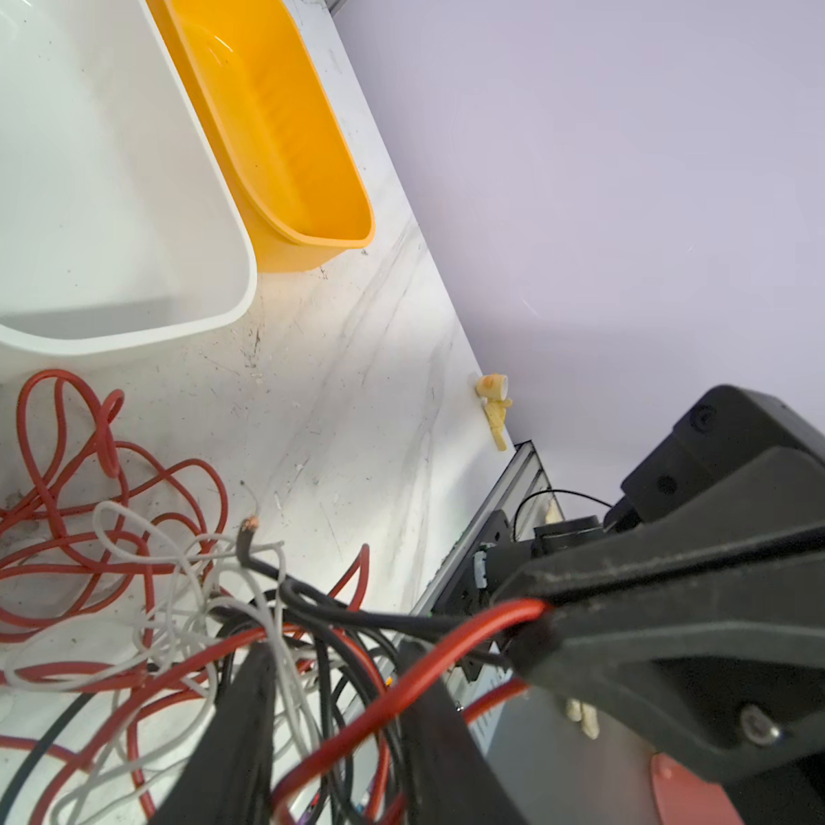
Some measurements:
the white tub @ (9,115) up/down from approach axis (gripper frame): 11 centimetres up
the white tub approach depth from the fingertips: 23 centimetres
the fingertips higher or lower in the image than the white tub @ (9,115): lower
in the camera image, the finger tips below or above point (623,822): above
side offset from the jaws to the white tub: 18 centimetres to the left
